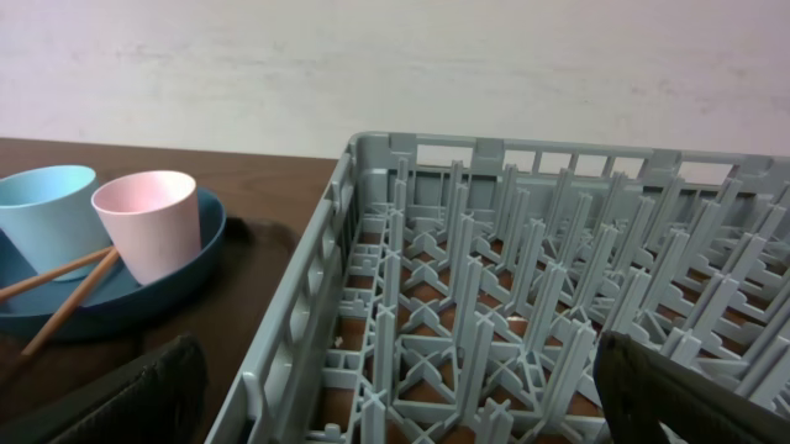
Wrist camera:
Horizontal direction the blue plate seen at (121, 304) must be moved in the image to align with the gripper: right.
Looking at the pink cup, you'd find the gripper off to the right in this shot.
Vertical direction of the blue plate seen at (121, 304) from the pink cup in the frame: down
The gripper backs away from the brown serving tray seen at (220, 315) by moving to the right.
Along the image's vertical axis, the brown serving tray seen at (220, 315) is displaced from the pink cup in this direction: down.
